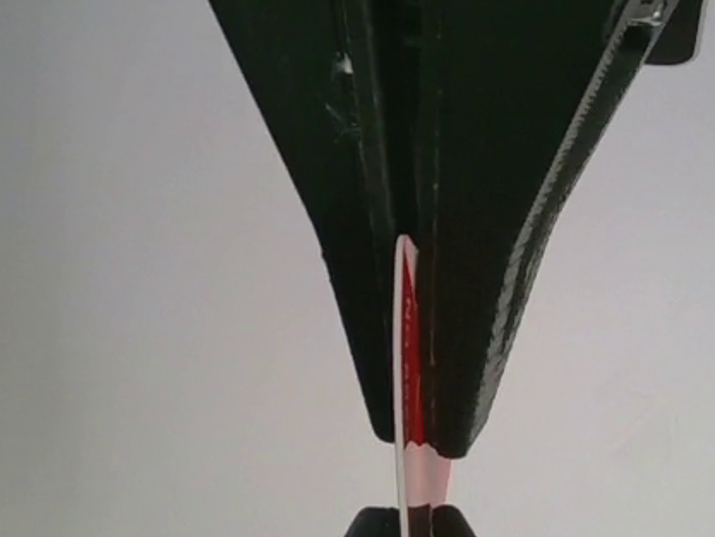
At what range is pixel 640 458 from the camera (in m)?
0.533

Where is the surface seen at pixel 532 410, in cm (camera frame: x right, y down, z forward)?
(13.1, 10.6, 54.0)

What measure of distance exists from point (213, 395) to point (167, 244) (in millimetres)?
121

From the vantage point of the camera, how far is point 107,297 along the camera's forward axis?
55.8 cm

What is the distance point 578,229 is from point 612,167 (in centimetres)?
6.2

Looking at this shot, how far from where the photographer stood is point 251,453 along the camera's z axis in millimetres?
531

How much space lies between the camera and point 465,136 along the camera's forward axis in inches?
2.82

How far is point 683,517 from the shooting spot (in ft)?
1.719

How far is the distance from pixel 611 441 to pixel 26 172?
48.9 centimetres

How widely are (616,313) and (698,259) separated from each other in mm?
84

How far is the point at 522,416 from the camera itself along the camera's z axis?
53.9cm

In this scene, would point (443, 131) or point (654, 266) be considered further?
point (654, 266)

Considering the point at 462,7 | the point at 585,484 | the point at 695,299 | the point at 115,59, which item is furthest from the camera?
the point at 115,59

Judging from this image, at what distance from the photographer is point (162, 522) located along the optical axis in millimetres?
519

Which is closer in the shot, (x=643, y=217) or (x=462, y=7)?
(x=462, y=7)

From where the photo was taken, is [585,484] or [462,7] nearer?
[462,7]

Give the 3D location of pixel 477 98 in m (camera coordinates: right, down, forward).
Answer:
(0.011, -0.016, 0.069)

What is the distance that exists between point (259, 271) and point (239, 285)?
0.061ft

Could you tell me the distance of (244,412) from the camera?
53.8 cm

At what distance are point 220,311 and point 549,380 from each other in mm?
252

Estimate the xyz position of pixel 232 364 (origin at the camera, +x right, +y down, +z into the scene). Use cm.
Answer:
(-9.1, 7.1, 54.7)

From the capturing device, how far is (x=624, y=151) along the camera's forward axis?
23.31 inches

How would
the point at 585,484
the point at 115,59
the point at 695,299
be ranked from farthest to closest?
the point at 115,59
the point at 695,299
the point at 585,484
